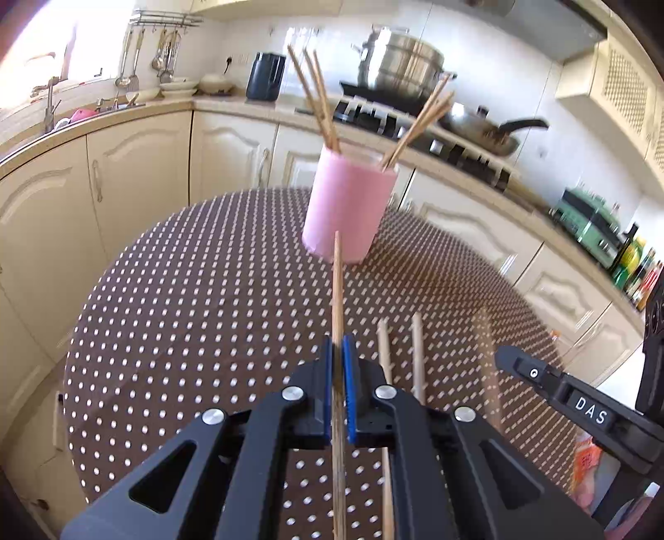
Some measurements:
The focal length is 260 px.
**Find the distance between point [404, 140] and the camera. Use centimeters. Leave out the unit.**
24.1

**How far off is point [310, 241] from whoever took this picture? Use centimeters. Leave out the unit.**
27.9

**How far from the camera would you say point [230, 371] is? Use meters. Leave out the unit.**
0.155

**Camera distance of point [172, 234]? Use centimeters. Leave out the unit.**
24.0

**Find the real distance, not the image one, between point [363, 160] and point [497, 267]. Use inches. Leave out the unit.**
22.2

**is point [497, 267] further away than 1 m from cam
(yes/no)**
No

